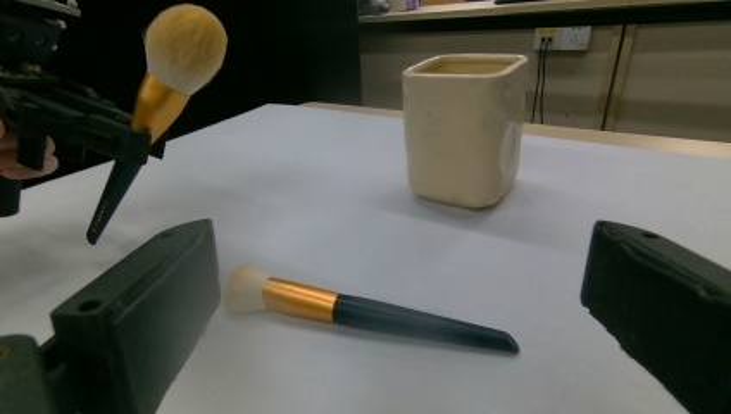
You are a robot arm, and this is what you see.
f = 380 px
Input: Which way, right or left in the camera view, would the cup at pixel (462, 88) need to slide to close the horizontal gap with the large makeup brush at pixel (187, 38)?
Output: Left
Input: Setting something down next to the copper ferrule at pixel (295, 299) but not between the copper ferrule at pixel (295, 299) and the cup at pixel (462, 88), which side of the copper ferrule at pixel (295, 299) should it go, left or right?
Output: Left
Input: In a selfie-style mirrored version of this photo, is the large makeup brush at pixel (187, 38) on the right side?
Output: Yes
